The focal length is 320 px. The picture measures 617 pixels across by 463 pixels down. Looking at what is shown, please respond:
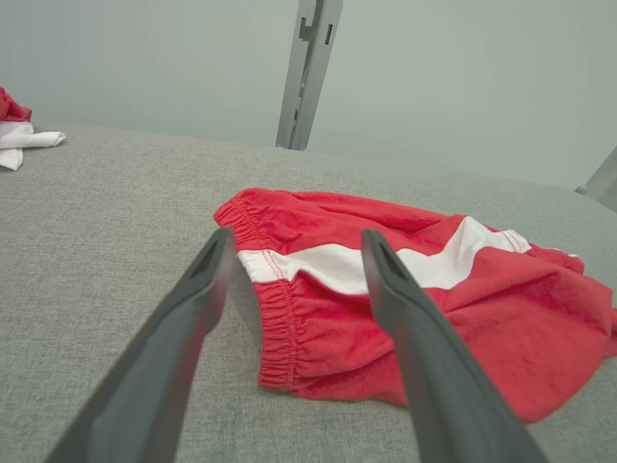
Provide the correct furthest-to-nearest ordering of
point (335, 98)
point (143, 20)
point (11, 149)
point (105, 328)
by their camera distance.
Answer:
point (335, 98) → point (143, 20) → point (11, 149) → point (105, 328)

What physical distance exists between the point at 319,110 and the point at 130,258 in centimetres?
57.4

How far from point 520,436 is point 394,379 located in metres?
0.131

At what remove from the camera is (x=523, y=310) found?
0.678 feet

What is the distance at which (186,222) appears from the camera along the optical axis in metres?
0.252

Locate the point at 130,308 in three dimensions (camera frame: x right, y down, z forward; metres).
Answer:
(-0.109, 0.047, 0.185)

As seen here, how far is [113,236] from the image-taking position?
0.727 ft

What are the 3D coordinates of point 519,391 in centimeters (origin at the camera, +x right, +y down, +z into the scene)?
(11.7, 8.9, 18.0)

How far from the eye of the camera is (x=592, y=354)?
196 millimetres

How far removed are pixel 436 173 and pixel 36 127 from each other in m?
0.521

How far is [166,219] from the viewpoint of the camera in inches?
9.78

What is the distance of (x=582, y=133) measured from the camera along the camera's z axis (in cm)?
87.8

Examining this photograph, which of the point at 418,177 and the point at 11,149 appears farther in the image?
the point at 418,177

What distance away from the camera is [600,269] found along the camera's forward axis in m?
0.349

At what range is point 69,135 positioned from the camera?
1.082ft

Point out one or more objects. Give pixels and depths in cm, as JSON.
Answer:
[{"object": "garment", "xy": [276, 321], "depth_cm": 15.7}]

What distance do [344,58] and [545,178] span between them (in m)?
0.746

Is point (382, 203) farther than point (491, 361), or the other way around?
point (382, 203)
